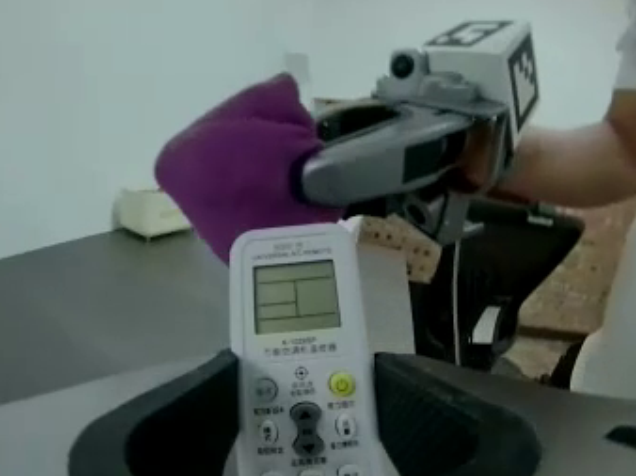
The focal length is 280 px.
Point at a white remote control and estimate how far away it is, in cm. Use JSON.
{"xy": [309, 456], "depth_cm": 7.5}
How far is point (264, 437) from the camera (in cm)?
7.8
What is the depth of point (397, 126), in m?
0.129
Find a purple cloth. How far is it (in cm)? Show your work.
Position in the image: (226, 172)
Endpoints: (175, 200), (318, 143)
Span in the image = sqrt((318 - 175)^2 + (200 - 143)^2) = 154 px
True span: about 6.6 cm
Depth = focal length * true span / span in the image = 280 * 6.6 / 154 = 12.0 cm
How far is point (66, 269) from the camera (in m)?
0.471
